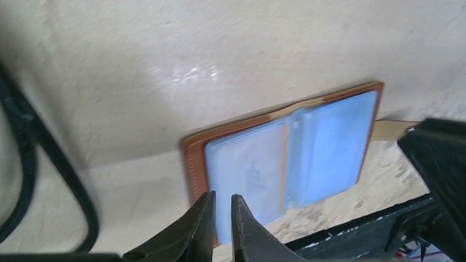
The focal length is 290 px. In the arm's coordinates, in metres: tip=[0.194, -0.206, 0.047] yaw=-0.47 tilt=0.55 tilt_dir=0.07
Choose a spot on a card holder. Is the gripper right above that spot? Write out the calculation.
Card holder: at (288, 162)
Going straight down, the gripper lands at: (197, 162)
Offset right in the picture ≈ 0.069 m
Offset up in the picture ≈ -0.021 m
Picture right, in the arm's axes = (cos(yaw), sin(yaw)) = (cos(-0.47), sin(-0.47)) = (0.892, -0.453)
Picture up, in the arm's axes = (-sin(yaw), cos(yaw)) = (0.453, 0.892)
Move = offset right × picture right + offset up × picture up = 0.069 × (0.892, -0.453) + (-0.021) × (0.453, 0.892) = (0.052, -0.050) m
Target = tip + move = (0.194, -0.206) + (0.052, -0.050) = (0.246, -0.256) m
Length of the move = √(0.052² + (-0.050)²) = 0.072 m
Lined up (within 0.02 m)? 0.072 ≥ 0.02, so no
